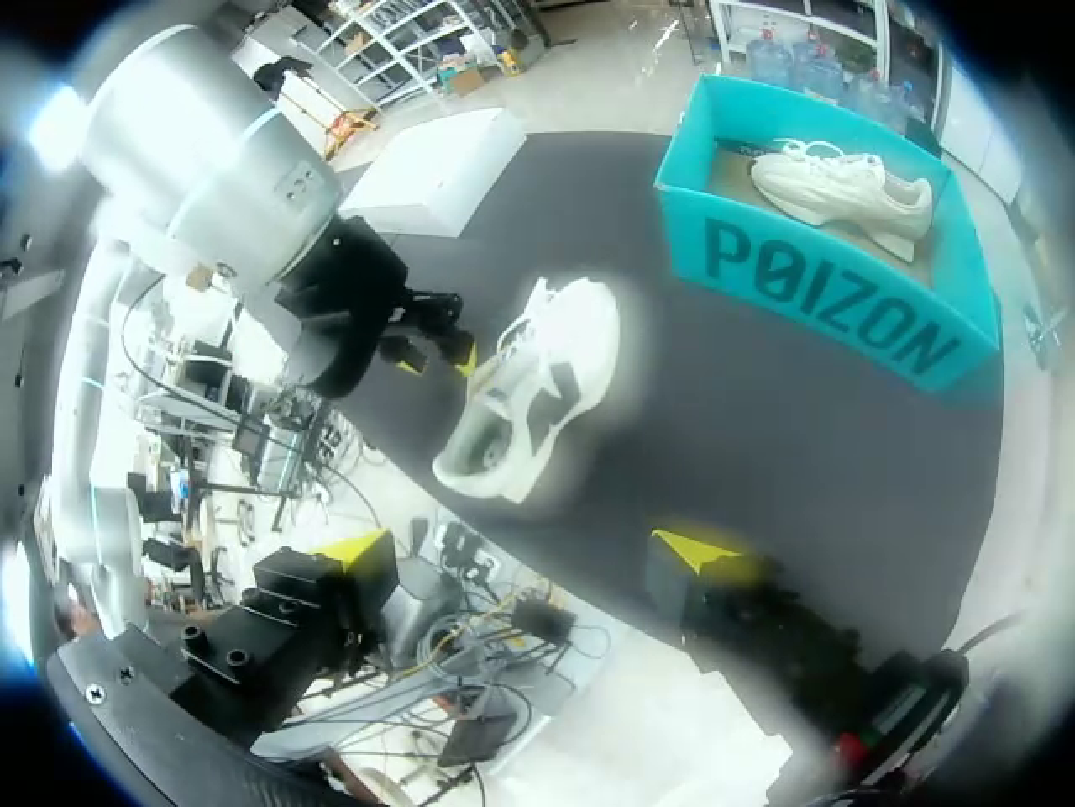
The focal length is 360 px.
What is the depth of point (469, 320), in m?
0.530
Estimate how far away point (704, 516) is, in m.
0.333
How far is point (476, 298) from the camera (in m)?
0.534
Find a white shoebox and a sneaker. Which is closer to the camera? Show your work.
White shoebox: pixel (430, 177), depth ≈ 53.6 cm
Sneaker: pixel (550, 370), depth ≈ 36.7 cm
Comparison: 36.7 < 53.6
Answer: sneaker
